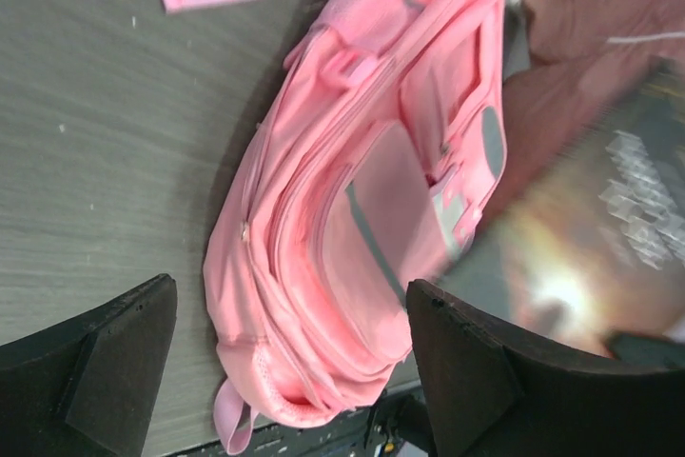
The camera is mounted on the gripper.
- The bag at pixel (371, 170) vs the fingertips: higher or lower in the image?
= Higher
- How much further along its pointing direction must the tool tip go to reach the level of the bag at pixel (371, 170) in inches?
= 5.9
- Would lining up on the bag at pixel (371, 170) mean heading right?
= Yep
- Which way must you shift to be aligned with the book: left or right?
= right
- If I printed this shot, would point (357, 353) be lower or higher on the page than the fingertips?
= Lower
